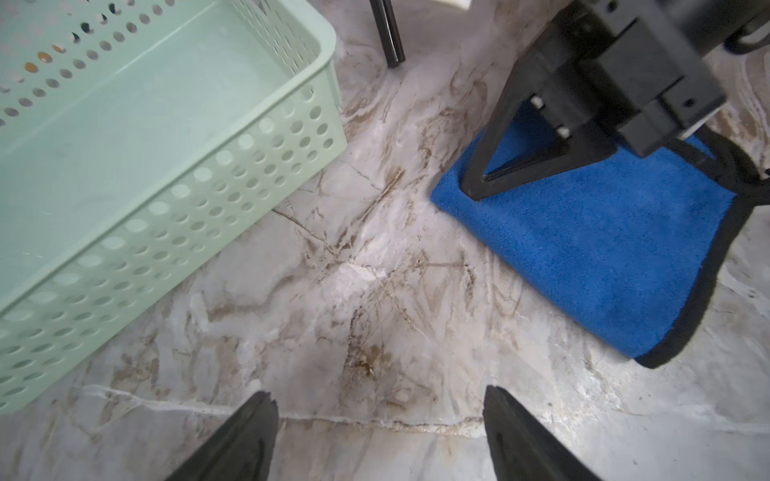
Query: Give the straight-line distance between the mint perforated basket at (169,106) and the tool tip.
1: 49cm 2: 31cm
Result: 2: 31cm
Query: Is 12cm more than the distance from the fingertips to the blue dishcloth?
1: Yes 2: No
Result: 2: No
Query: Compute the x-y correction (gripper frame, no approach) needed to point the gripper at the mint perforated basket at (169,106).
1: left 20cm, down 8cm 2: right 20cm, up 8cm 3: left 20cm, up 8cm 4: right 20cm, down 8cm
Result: 3: left 20cm, up 8cm
